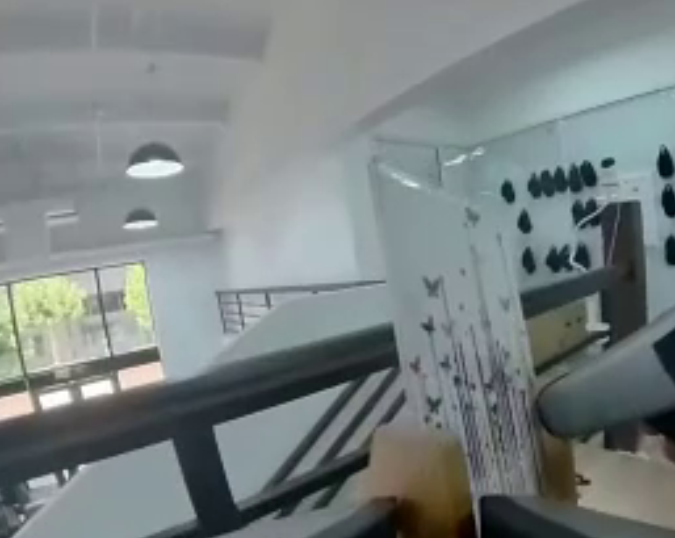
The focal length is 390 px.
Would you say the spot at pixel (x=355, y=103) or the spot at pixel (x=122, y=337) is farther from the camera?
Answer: That would be the spot at pixel (x=122, y=337).
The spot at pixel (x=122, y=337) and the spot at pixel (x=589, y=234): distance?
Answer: Just about 6.76 metres.
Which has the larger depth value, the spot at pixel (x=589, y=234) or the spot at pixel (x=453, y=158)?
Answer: The spot at pixel (x=453, y=158) lies farther out.
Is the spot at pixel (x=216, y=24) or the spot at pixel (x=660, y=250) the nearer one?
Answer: Should be the spot at pixel (x=660, y=250).
